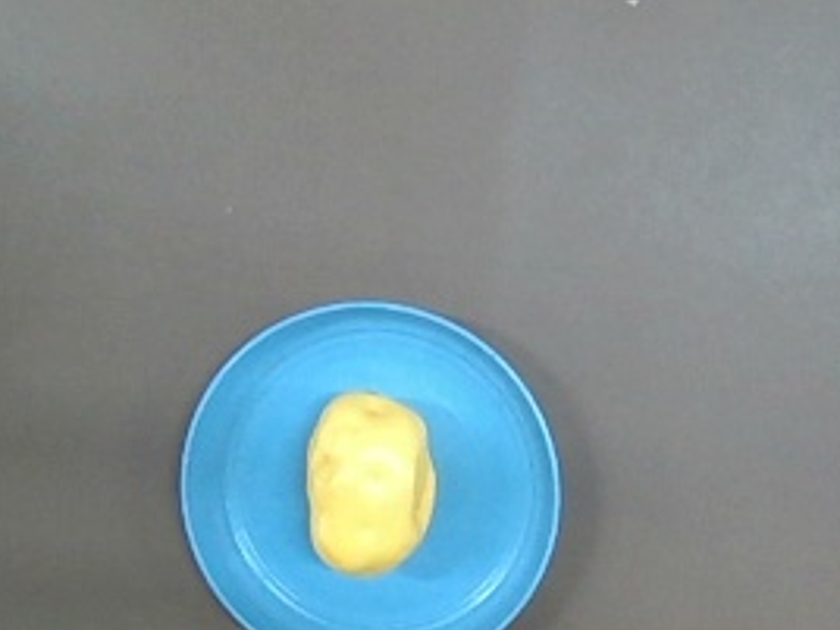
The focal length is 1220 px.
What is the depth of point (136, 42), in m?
0.62
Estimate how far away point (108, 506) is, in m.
0.66
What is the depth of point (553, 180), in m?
0.62
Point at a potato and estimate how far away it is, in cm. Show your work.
Location: (371, 484)
Endpoints: (372, 393), (372, 575)
Size in the image = 575 - 393 = 182 px
Physical size ≈ 9.1 cm
Distance = focal length × physical size / size in the image = 1220 × 9.1 / 182 = 61.0 cm
